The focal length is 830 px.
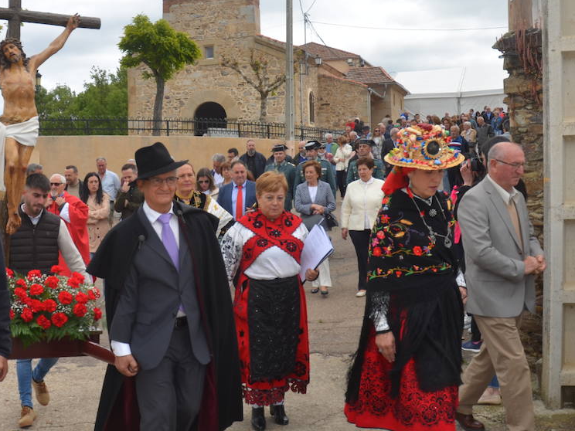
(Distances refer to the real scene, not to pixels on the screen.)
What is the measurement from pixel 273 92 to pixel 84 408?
3670cm

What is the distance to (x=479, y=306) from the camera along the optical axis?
5.38m

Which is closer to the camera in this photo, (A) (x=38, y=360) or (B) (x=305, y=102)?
(A) (x=38, y=360)

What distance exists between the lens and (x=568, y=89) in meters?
6.14

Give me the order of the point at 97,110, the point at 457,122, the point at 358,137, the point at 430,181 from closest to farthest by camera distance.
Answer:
the point at 430,181
the point at 358,137
the point at 457,122
the point at 97,110

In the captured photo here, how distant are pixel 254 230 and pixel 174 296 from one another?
1.50 m

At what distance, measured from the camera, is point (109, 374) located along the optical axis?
16.3 ft

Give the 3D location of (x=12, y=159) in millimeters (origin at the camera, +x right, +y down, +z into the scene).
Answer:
(-2529, -516, 7450)

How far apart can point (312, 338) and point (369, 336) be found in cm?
425

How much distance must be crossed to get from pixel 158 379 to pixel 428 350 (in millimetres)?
1514

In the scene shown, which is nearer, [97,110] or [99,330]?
[99,330]

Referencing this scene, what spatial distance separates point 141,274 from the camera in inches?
186

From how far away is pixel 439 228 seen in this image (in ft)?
15.4

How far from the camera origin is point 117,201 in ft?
30.6

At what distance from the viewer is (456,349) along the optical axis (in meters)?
4.67

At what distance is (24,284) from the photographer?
529 centimetres

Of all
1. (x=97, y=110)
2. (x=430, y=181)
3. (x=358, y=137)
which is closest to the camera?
(x=430, y=181)

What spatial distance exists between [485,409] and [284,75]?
36400 mm

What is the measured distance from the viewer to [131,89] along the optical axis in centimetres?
4443

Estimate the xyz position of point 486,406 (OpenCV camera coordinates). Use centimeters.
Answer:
(151, 146, 649)

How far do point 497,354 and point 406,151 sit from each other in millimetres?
1565

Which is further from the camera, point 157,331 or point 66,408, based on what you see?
point 66,408

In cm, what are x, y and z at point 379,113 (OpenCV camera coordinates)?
(591, -661, 5402)
